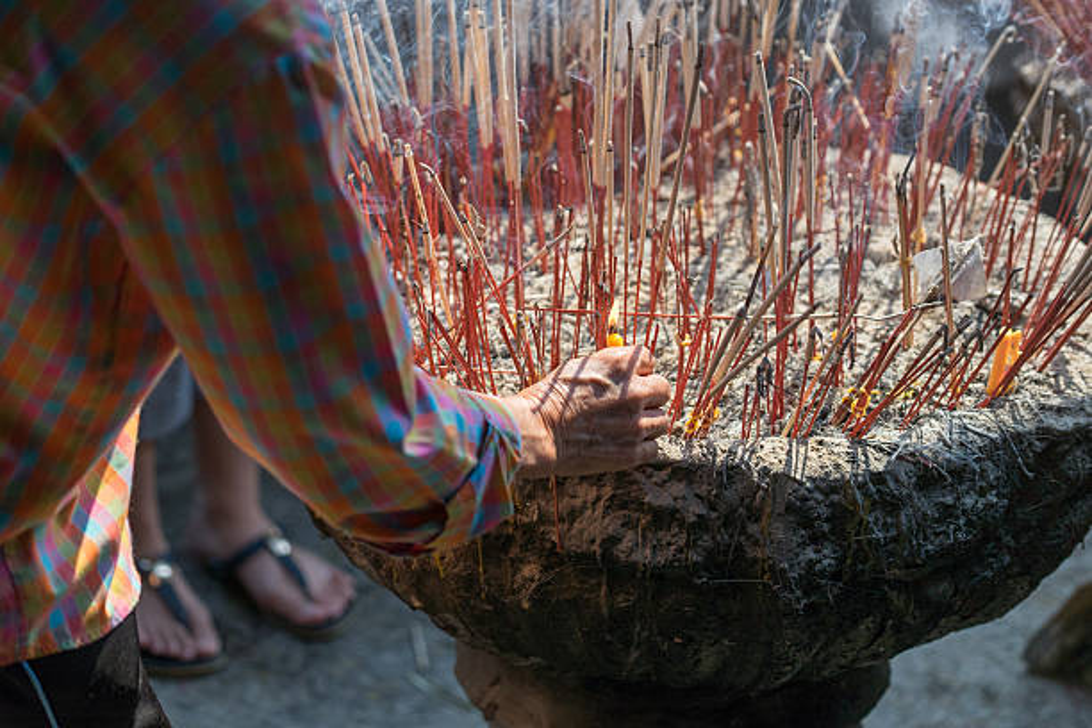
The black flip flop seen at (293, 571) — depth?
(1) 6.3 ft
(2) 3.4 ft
(1) 6.3 ft
